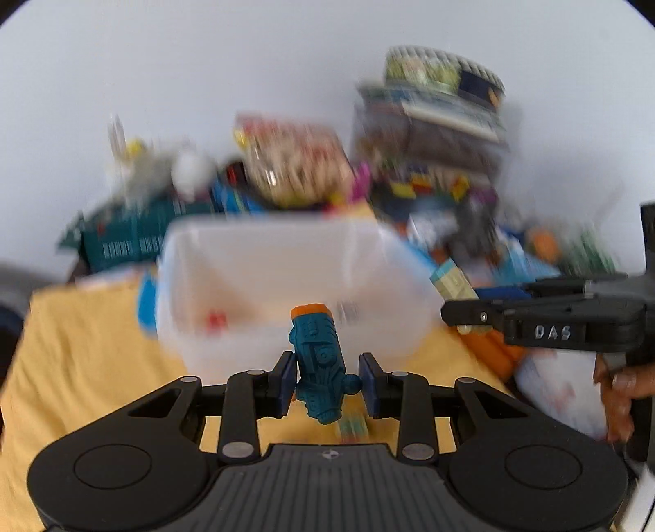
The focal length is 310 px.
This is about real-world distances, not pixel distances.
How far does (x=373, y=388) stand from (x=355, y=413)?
21.8 centimetres

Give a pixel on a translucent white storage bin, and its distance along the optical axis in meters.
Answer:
[262,287], 0.387 meters

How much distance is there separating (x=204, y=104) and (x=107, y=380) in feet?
1.857

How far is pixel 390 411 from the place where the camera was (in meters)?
0.101

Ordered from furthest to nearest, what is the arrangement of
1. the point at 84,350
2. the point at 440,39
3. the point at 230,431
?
the point at 440,39, the point at 84,350, the point at 230,431

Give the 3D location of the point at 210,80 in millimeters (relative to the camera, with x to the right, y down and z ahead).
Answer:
(-248, -445, 504)

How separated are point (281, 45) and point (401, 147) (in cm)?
36.0

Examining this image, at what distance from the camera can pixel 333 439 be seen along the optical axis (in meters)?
0.279

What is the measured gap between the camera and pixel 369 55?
587mm

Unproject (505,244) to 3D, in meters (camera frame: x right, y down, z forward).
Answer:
(0.314, -0.079, 0.468)

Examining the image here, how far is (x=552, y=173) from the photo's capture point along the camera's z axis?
0.490 metres

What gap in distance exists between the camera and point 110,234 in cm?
42.8

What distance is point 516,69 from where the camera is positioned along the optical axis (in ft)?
1.578

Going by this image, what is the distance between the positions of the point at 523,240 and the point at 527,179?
0.227 meters

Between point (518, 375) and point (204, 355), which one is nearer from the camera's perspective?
point (204, 355)

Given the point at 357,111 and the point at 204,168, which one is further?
the point at 357,111

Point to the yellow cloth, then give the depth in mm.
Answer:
(82, 368), 258 mm

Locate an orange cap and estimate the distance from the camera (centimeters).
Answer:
(311,310), 15.4 centimeters

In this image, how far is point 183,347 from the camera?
0.186 m

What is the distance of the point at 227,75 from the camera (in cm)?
51.2
